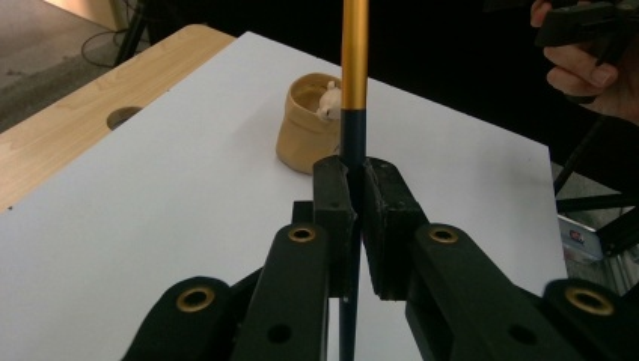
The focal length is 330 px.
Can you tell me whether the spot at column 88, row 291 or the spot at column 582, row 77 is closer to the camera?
spot at column 88, row 291
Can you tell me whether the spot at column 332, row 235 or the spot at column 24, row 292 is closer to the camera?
spot at column 332, row 235
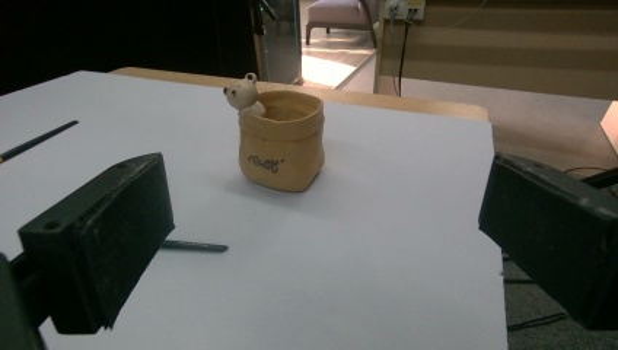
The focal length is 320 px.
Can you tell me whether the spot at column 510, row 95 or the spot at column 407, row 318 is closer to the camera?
spot at column 407, row 318
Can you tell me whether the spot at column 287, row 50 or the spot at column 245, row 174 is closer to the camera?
spot at column 245, row 174
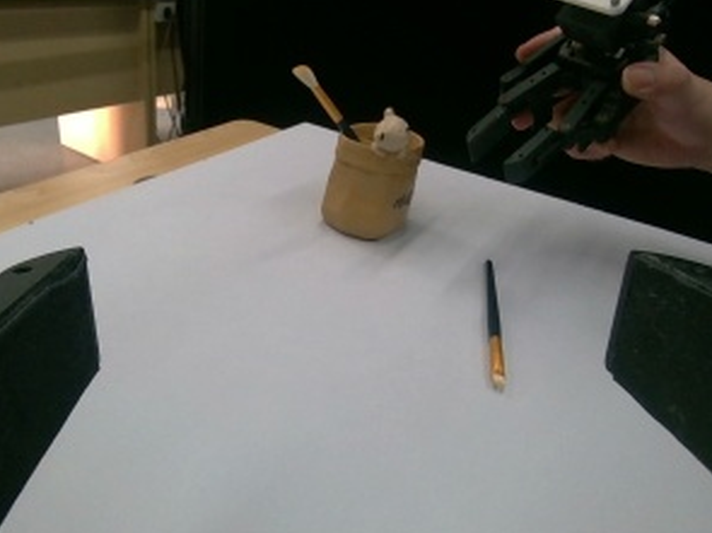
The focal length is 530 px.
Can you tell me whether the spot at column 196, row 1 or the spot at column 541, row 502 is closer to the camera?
spot at column 541, row 502
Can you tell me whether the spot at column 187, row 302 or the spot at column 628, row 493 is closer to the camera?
spot at column 628, row 493
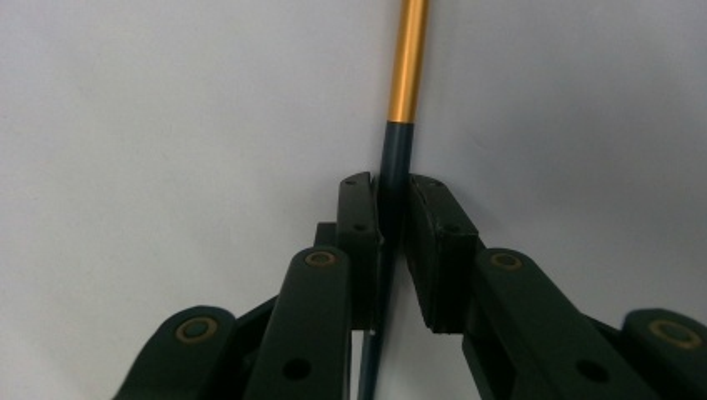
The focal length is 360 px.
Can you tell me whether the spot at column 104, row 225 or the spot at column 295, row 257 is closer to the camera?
spot at column 295, row 257
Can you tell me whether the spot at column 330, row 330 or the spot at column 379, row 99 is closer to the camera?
spot at column 330, row 330
